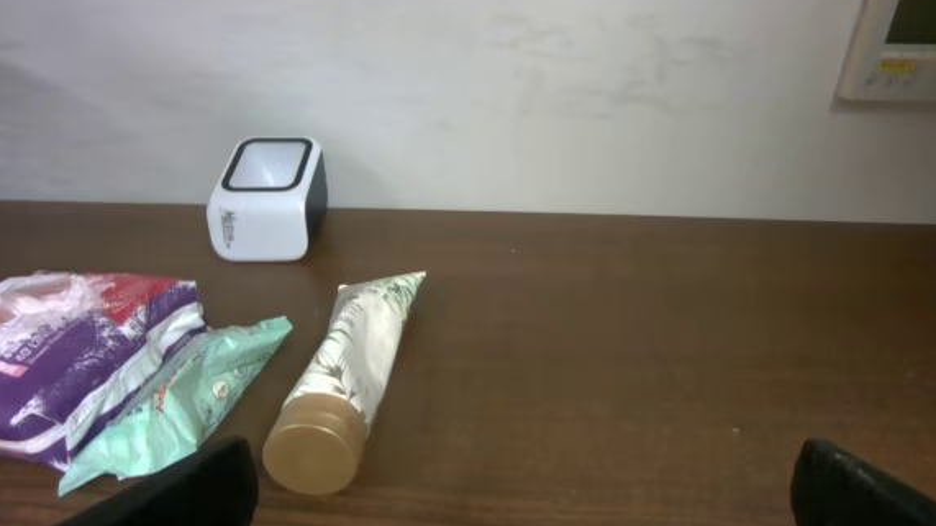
Q1. From the camera's angle, does the mint-green packet at (164, 428) head right if it's pushed away from the tube?
[A] yes
[B] no
A1. B

Q2. To drag a cursor across this photo from the tube to the mint-green packet at (164, 428), which way would you move the mouse, right or left?
[A] right
[B] left
A2. B

